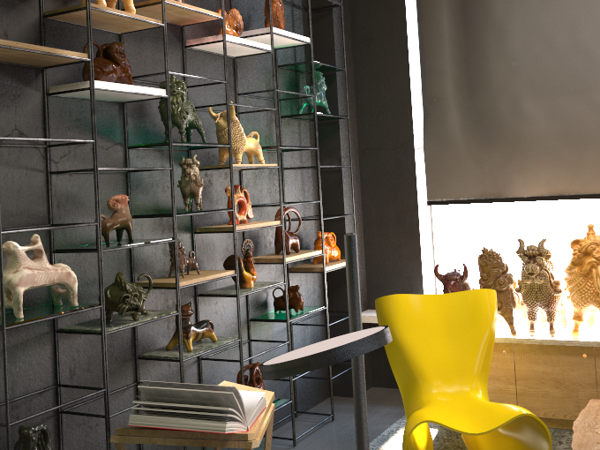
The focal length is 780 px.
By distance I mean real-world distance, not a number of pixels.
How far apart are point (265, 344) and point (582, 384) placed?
1.86 meters

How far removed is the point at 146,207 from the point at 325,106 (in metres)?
1.81

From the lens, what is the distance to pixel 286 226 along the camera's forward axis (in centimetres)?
510

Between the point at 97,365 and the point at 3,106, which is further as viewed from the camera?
the point at 97,365

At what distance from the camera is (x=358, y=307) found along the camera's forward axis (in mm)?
1187

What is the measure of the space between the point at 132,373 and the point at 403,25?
3.11m

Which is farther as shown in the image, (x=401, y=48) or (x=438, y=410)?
(x=401, y=48)

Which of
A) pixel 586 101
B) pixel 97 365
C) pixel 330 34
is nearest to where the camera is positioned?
pixel 97 365

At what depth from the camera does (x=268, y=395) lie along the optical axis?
350cm

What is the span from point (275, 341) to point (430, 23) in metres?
2.46

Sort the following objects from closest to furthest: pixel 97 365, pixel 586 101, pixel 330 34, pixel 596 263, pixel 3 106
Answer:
1. pixel 3 106
2. pixel 97 365
3. pixel 596 263
4. pixel 586 101
5. pixel 330 34

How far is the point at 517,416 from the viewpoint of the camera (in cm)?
351

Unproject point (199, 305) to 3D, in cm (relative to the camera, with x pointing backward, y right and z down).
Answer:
(-428, -54, 43)

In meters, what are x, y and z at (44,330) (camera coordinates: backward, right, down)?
(-3.33, -1.06, 0.44)

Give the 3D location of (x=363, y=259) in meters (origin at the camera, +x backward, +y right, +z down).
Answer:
(-5.72, 0.46, 0.25)

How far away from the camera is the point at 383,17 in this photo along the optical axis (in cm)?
553

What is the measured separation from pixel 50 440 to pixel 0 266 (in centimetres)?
77

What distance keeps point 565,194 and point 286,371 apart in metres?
4.38

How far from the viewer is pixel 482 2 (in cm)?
516

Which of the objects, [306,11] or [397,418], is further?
[306,11]

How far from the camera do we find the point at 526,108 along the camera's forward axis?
509 cm

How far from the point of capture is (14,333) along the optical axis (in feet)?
10.5

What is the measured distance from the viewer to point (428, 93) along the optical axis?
5.42 meters
